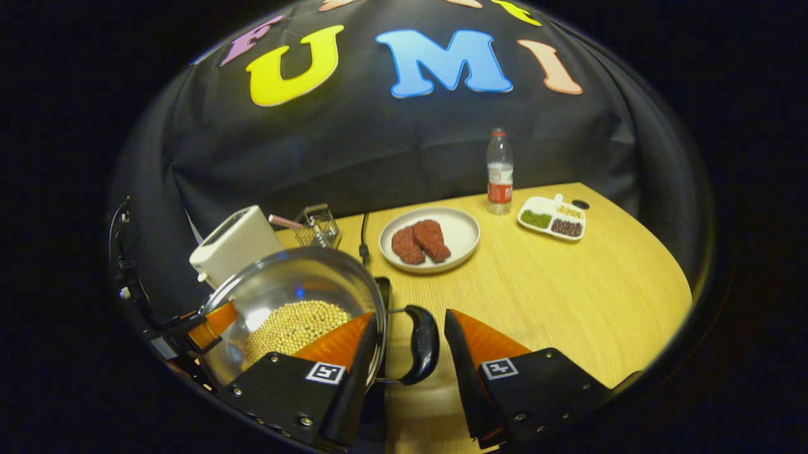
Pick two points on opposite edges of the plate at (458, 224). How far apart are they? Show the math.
True span ≈ 19.6 cm
Edge pixels: (379, 240), (478, 240)
Span in pixels = 478 - 379 = 99 px
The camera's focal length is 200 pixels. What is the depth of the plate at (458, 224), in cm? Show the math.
Depth = focal length · true span / span in pixels = 200 · 19.6 / 99 = 39.6 cm
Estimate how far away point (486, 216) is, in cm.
45.1
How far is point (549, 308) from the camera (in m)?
0.219
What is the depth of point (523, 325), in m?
0.213
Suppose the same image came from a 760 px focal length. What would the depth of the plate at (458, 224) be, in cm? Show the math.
Depth = focal length · true span / span in pixels = 760 · 19.6 / 99 = 150.5 cm
